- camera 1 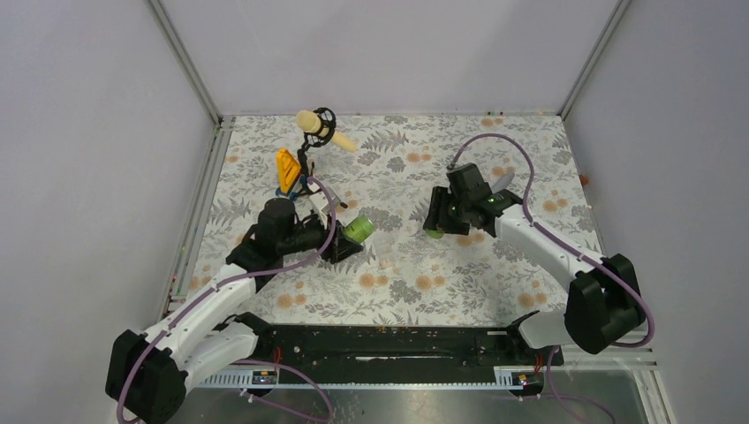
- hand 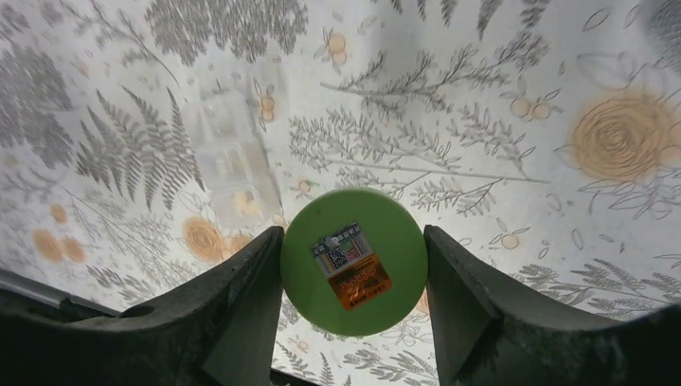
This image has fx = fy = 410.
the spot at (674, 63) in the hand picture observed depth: 17.2cm
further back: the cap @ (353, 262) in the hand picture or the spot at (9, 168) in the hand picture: the spot at (9, 168) in the hand picture
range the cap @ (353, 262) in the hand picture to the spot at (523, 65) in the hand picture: 13.7cm
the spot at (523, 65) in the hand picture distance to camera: 19.7cm
